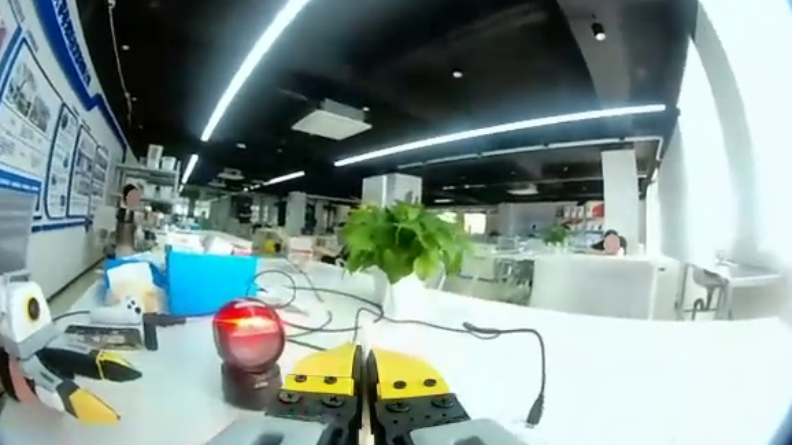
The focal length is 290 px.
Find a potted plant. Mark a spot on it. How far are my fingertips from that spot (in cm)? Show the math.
Where the fingertips would meet: at (403, 326), depth ≈ 12.8 cm
Potted plant: at (400, 243), depth ≈ 72.8 cm
Forward = object depth − fingertip depth = 72.8 − 12.8 = 60.0 cm
Right of the fingertips ≈ 4.3 cm
Down from the fingertips ≈ 3.4 cm
Total distance = √(forward² + right² + down²) = √(60.0² + 4.3² + 3.4²) = 60.2 cm
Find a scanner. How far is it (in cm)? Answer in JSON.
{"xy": [250, 348], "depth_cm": 28.5}
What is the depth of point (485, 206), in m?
5.092
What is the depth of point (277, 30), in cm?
202.1
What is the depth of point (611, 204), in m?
3.699
